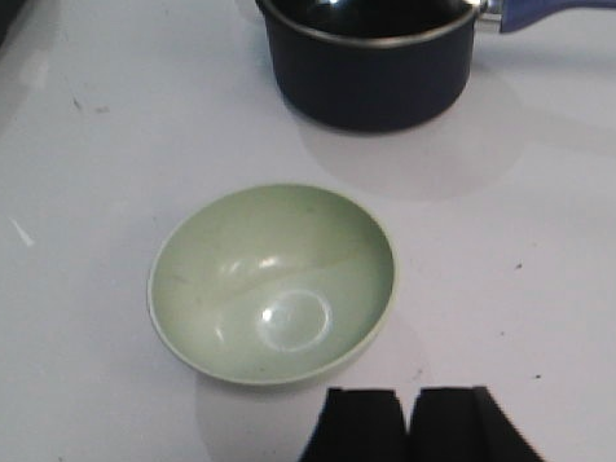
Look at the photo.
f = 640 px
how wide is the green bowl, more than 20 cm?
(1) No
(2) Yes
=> (1)
